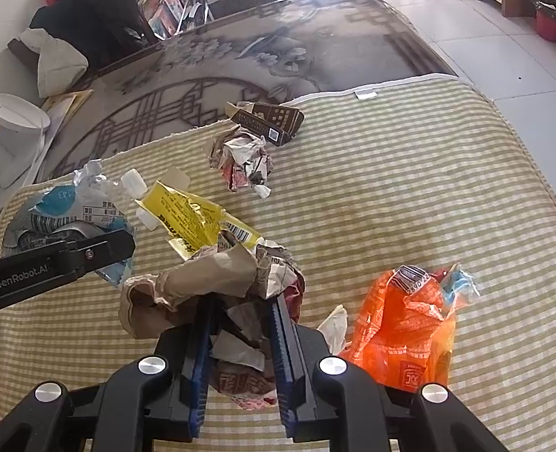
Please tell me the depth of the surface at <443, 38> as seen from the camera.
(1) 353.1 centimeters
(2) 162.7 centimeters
2
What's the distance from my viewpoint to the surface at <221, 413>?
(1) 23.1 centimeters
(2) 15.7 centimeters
1
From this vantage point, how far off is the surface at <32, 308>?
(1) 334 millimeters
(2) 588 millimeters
1
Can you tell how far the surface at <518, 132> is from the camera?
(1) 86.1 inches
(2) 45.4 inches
2
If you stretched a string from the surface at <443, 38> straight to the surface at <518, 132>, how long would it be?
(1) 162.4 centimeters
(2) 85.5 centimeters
2
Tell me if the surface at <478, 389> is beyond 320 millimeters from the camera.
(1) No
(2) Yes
1
